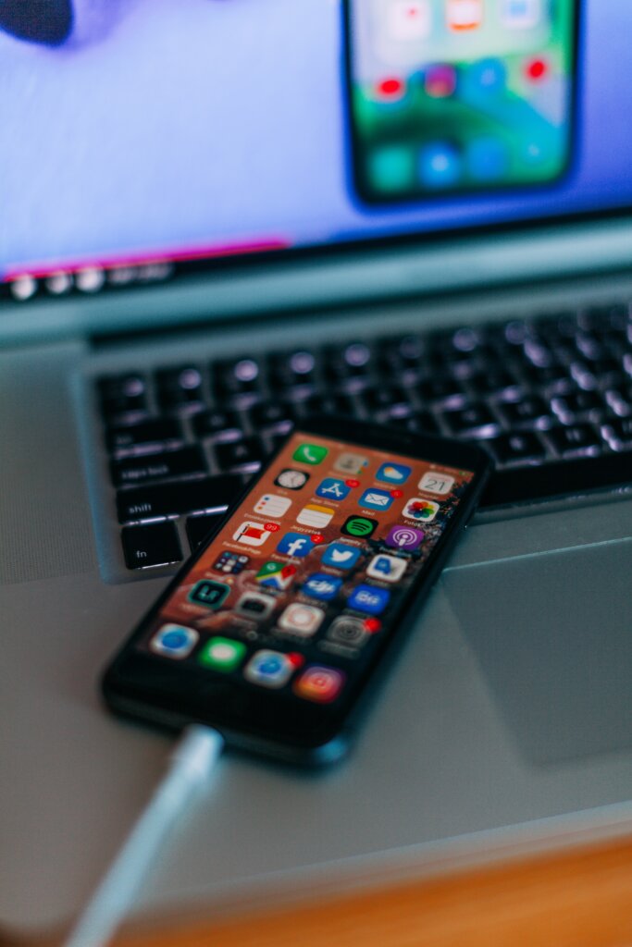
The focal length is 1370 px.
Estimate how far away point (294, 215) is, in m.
0.490
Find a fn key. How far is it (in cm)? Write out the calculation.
Position in the image: (151, 546)
Edges: (123, 548), (179, 543)
Size in the image = sqrt((179 - 123)^2 + (548 - 543)^2) = 56 px
Real size: about 1.6 cm
Distance = focal length * real size / size in the image = 1370 * 1.6 / 56 = 39.1 cm
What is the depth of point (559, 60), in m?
0.480
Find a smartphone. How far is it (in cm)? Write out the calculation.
Position in the image: (303, 591)
Edges: (174, 727), (444, 440)
Size in the image = sqrt((444 - 174)^2 + (727 - 440)^2) = 394 px
Real size: about 10.5 cm
Distance = focal length * real size / size in the image = 1370 * 10.5 / 394 = 36.5 cm
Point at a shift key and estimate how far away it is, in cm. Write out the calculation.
Position in the image: (177, 498)
Edges: (117, 508), (241, 487)
Size in the image = sqrt((241 - 117)^2 + (508 - 487)^2) = 126 px
Real size: about 3.8 cm
Distance = focal length * real size / size in the image = 1370 * 3.8 / 126 = 41.3 cm
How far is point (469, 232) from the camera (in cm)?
50.2
